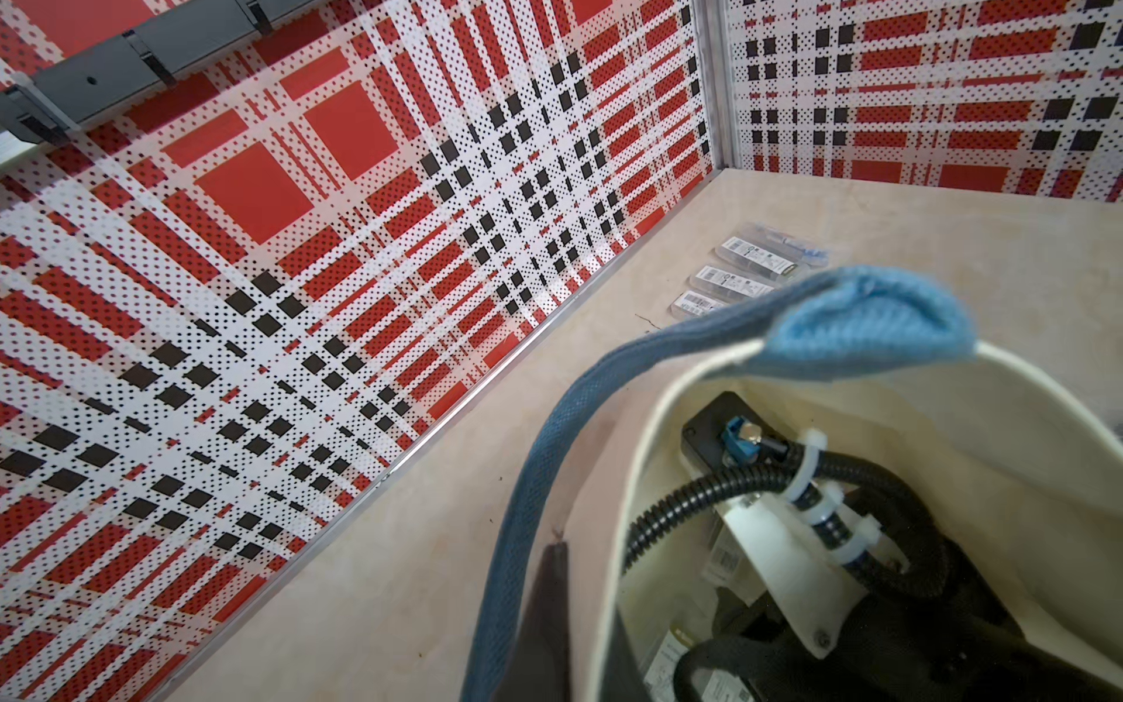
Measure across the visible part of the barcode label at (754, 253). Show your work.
True span: about 10.3 cm
Edges: (726, 241), (790, 270)
Apparent span = sqrt((790 - 726)^2 + (270 - 241)^2) = 70 px
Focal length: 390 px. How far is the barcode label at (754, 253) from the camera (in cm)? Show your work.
Distance = focal length * true span / apparent span = 390 * 10.3 / 70 = 57.4 cm
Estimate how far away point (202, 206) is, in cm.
38.6
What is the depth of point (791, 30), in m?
0.586
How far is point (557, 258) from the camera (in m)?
0.676
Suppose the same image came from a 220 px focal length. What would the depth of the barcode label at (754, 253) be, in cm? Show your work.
Distance = focal length * true span / apparent span = 220 * 10.3 / 70 = 32.4 cm
